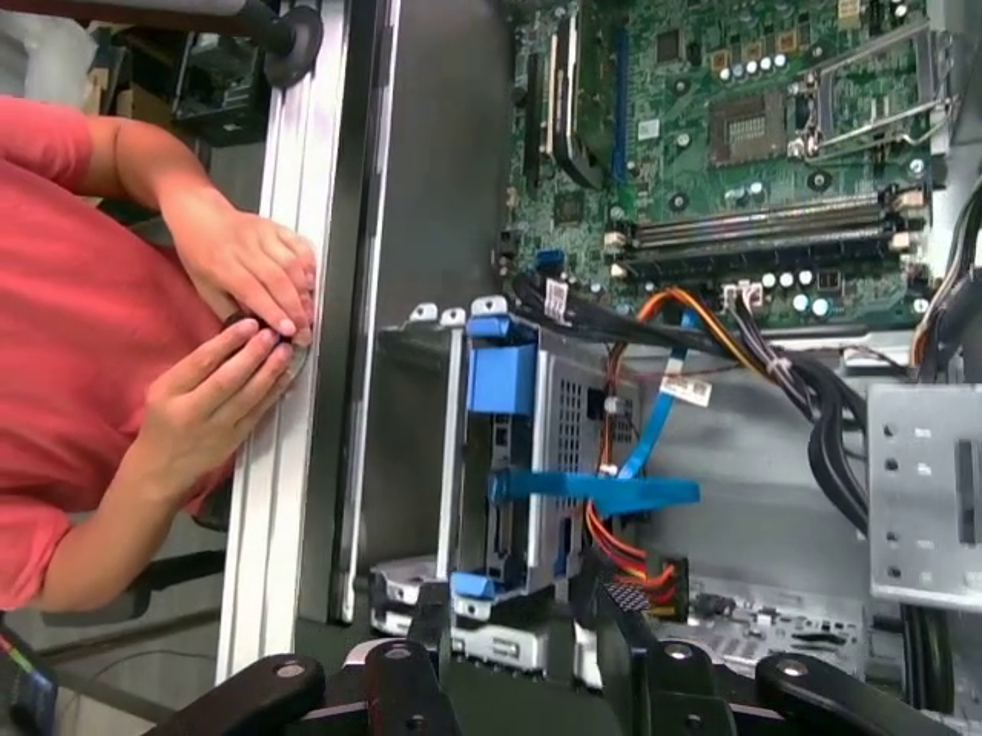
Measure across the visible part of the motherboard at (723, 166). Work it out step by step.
Real span ≈ 24.8 cm
Endpoints: (511, 166), (932, 166)
Span in pixels = 932 − 511 = 421 px
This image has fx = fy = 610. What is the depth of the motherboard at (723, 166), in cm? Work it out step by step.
Depth = focal length × real span ÷ span in pixels = 610 × 24.8 ÷ 421 = 35.9 cm
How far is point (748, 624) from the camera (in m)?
0.291
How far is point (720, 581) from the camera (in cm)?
34.6
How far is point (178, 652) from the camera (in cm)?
149.6
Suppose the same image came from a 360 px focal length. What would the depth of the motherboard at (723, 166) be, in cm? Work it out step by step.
Depth = focal length × real span ÷ span in pixels = 360 × 24.8 ÷ 421 = 21.2 cm
